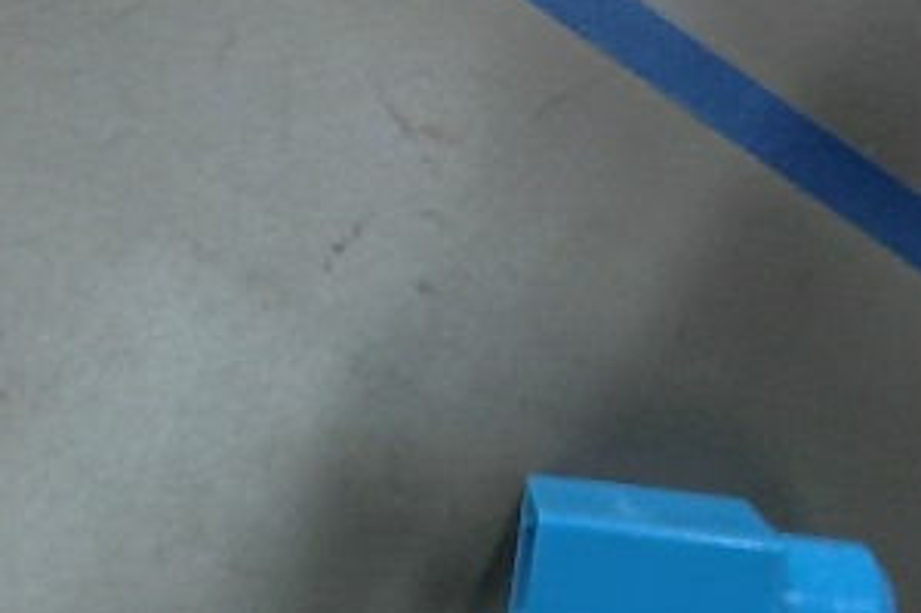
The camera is 0.229 m above the table.
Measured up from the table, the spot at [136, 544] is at 0.000 m.
